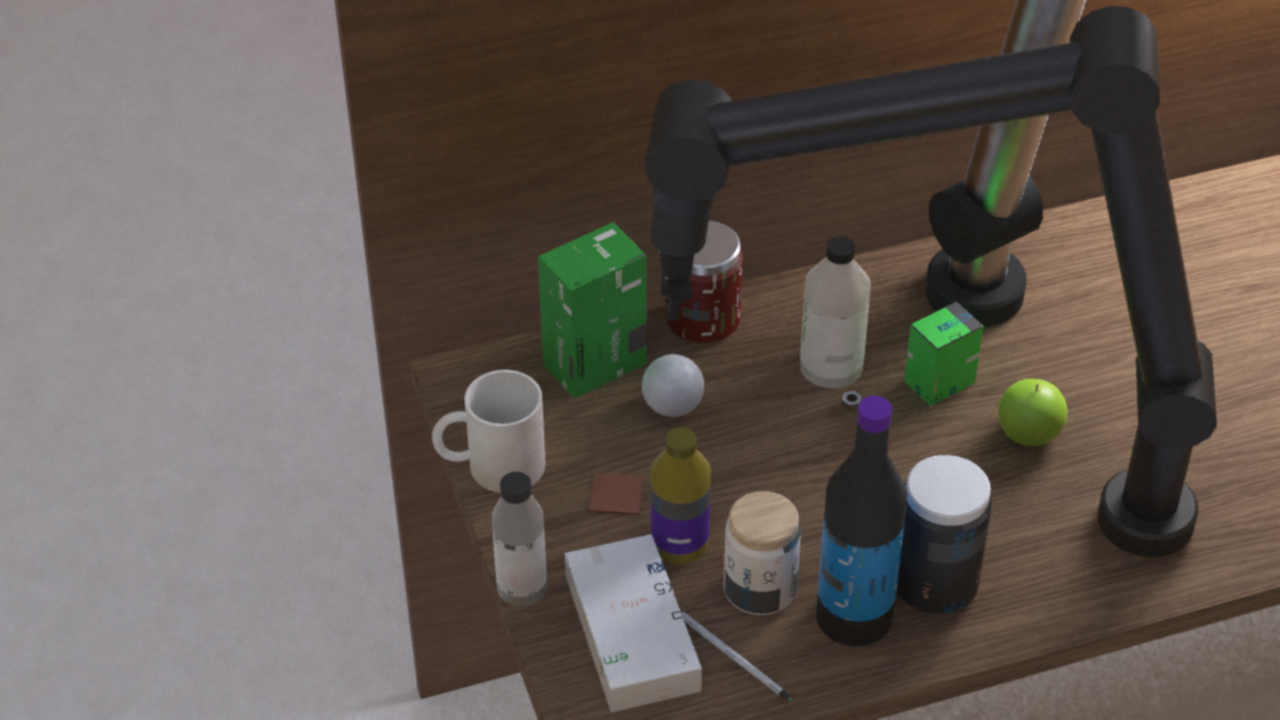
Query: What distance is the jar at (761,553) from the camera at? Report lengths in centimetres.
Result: ~222 centimeters
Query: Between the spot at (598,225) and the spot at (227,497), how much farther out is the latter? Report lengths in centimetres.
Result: ~77 centimeters
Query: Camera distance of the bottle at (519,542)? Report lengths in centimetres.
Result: ~223 centimeters
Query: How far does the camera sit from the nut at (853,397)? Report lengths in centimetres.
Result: ~249 centimeters
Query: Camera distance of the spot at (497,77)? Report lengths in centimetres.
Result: ~248 centimeters
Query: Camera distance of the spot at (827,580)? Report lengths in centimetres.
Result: ~222 centimeters
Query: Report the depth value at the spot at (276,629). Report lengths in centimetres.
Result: ~328 centimeters
